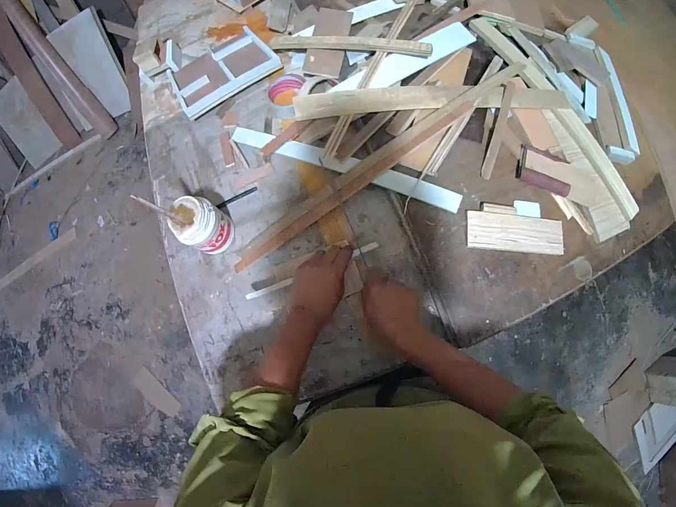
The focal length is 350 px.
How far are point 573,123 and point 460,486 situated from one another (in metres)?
0.677

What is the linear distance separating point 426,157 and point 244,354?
463 mm

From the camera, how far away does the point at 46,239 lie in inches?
66.43

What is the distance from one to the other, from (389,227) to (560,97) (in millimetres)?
465

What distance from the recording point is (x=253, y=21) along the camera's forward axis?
2.391ft

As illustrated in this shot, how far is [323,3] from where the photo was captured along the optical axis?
658 mm

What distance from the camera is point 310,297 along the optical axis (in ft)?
1.568

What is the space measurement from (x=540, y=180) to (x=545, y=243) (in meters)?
0.112

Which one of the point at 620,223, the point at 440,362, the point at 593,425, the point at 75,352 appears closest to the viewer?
the point at 440,362

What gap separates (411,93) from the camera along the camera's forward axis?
0.538 metres

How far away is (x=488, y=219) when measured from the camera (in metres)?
0.541

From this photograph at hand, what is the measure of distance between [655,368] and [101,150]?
145.06 inches

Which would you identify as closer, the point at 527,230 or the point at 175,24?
the point at 527,230

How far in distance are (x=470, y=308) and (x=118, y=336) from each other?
171.9 centimetres

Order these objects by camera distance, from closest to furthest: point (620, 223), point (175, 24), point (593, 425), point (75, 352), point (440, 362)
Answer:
point (440, 362), point (620, 223), point (175, 24), point (593, 425), point (75, 352)

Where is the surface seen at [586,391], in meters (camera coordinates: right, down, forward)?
(1.241, 0.683, 1.301)

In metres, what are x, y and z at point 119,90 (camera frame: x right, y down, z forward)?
(-1.260, -0.948, 1.548)

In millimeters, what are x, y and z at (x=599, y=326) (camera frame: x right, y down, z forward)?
(1326, 365, 1367)

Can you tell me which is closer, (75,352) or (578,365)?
(578,365)

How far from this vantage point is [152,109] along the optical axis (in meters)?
0.699

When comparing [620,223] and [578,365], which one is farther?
[578,365]

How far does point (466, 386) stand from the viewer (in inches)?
15.79

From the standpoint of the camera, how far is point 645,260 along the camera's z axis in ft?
4.715
